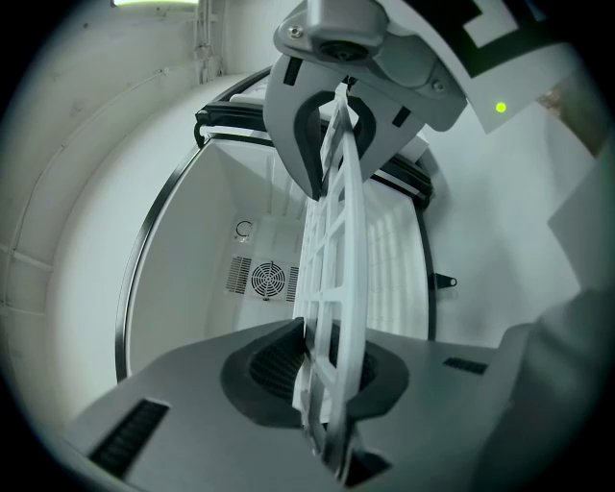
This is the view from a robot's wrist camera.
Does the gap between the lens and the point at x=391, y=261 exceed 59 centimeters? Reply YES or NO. NO
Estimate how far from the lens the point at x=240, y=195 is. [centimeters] 32.3 centimeters, roughly.
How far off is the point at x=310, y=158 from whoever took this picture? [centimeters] The depth is 8.9 centimeters.
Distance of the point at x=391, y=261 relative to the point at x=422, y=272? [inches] I'd say 2.8 inches.
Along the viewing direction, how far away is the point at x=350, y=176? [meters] The depth is 0.078 meters.
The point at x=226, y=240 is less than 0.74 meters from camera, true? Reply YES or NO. YES
